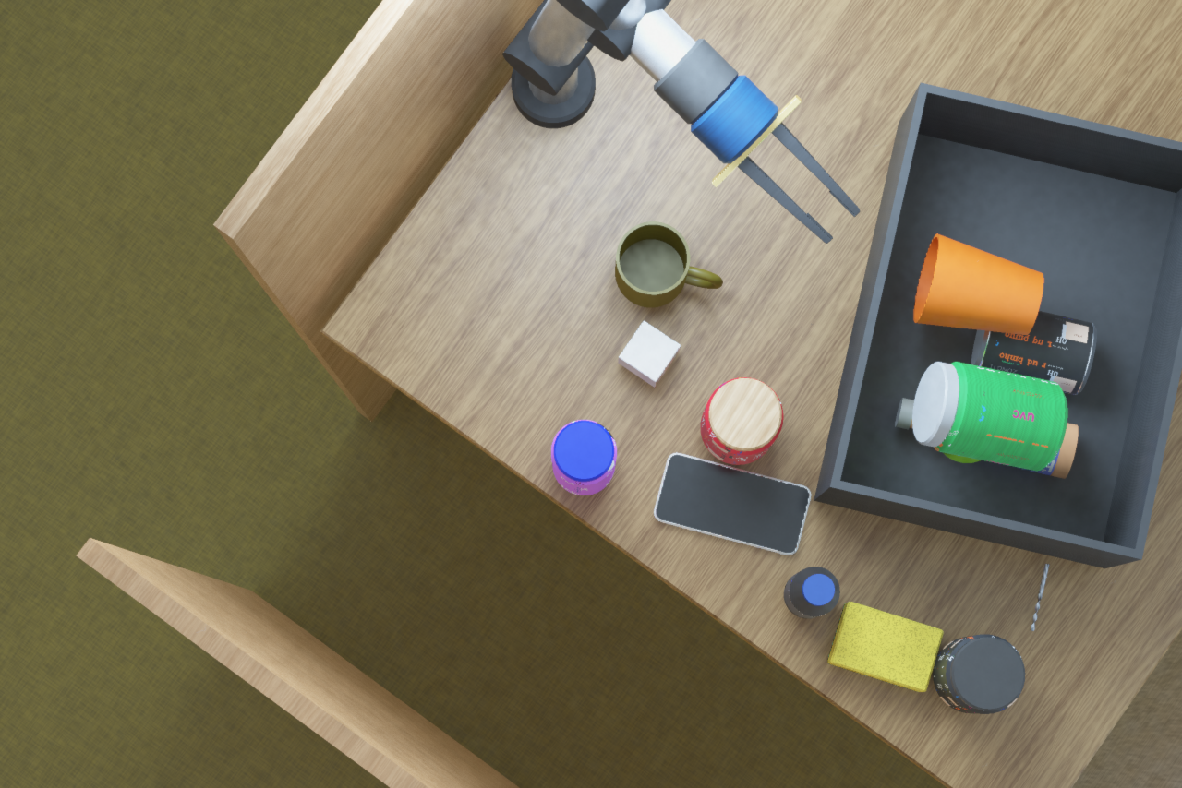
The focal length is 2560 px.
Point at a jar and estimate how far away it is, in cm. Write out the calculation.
Location: (584, 457)
Edges: (551, 457), (616, 457)
Span in pixels = 616 - 551 = 65 px
Physical span ≈ 6.1 cm
Distance from the camera = focal length · physical span / span in pixels = 2560 · 6.1 / 65 = 240.2 cm
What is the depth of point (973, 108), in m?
2.469
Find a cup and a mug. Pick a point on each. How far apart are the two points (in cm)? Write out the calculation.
Cup: pixel (976, 290), depth ≈ 245.3 cm
Mug: pixel (657, 266), depth ≈ 259.8 cm
Gap across the image ≈ 30.4 cm
Depth gap = 259.8 - 245.3 = 14.5 cm
Distance = √(gap across the image² + depth gap²) = √(30.4² + 14.5²) = 33.7 cm
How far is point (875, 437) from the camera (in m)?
2.579
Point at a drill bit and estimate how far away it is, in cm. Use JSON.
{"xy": [1040, 595], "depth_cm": 256.1}
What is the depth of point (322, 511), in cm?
344.1
